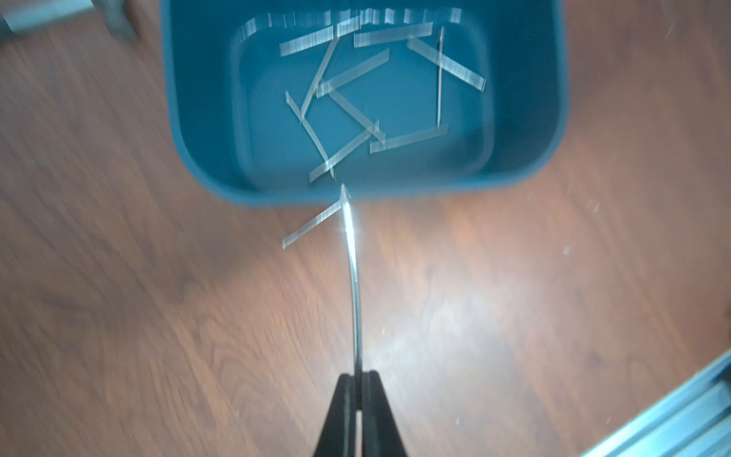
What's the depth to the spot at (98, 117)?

Roughly 8.4 in

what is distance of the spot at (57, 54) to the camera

Roughly 8.3 in

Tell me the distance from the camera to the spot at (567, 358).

Roughly 9.3 in

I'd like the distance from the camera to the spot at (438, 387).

Roughly 9.0 in

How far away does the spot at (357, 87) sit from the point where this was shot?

Roughly 8.7 in

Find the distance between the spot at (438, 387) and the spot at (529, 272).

Roughly 5.0 in

